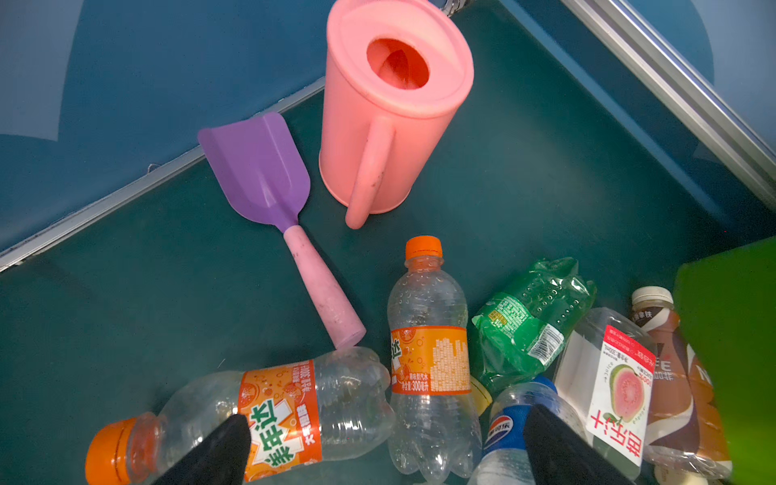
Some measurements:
If the crushed green bottle at pixel (526,320) were dragged vertically to the bottom of the photo, would the bottom-left quarter contain it?
no
If this photo were mirrored left-to-right, would the purple shovel at pixel (251,154) then appear to the left of the pink watering can at pixel (400,66)?
no
Is it false or true that the white label at pixel (615,421) lies on the side of the pink watering can at pixel (400,66) opposite the left?
true
After swapping the positions of the crushed green bottle at pixel (526,320) and the purple shovel at pixel (251,154) in an editor, which side of the crushed green bottle at pixel (526,320) is the purple shovel at pixel (251,154) on, left or right?
right
